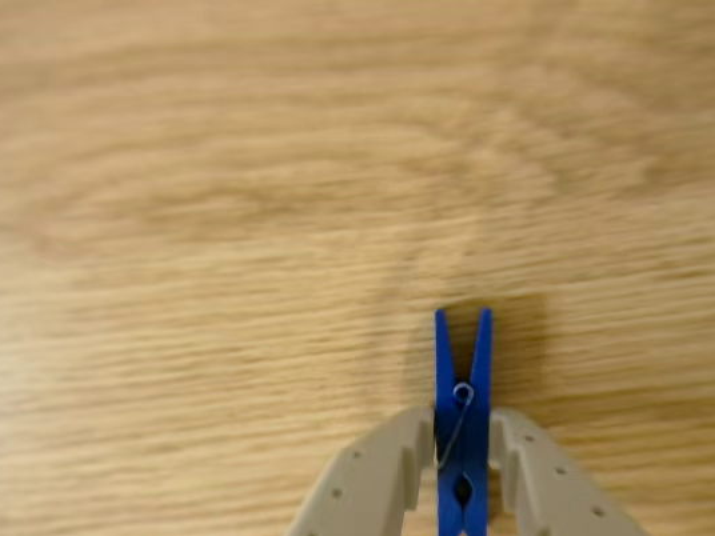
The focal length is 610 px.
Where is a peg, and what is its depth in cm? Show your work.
Pixel: (462, 426)
Edge pixels: (435, 430), (488, 430)
Size in the image = 488 - 435 = 53 px
Physical size: about 1.1 cm
Depth = focal length * physical size / size in the image = 610 * 1.1 / 53 = 12.7 cm
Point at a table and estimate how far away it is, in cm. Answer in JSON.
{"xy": [171, 267], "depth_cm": 13.0}
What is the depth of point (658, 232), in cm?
12.2
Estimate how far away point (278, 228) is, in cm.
12.8
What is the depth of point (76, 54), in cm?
12.3
